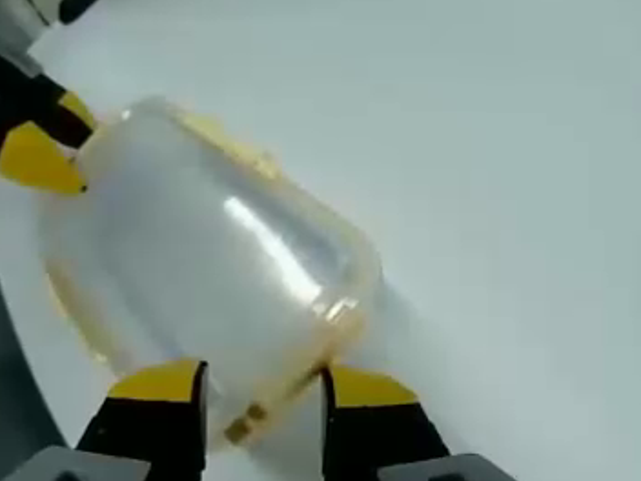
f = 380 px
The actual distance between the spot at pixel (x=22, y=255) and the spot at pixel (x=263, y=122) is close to 26 cm.
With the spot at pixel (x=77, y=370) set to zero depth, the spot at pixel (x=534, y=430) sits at -7 cm.
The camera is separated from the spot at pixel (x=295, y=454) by 18 cm.
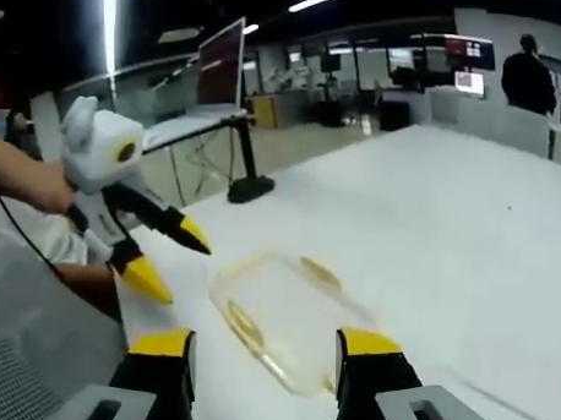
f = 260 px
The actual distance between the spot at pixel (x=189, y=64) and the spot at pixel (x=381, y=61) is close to 394 cm.
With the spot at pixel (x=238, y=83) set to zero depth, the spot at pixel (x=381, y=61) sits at 358 cm.
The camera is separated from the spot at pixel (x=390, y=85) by 423 cm.
